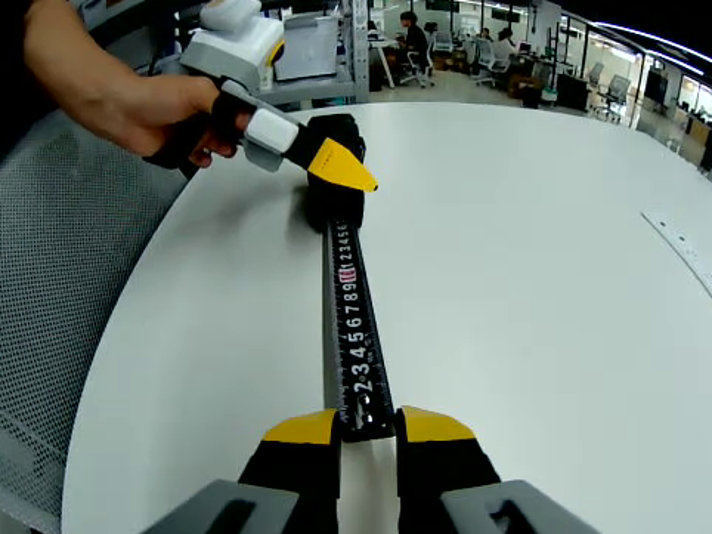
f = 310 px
sensor-to-pixel (485, 253) distance:
230 mm
distance from camera to the blade located at (355, 311):
171 mm
distance from camera to pixel (398, 197):
296 mm
farther-by pixel (392, 107) vs pixel (384, 253):
316 mm
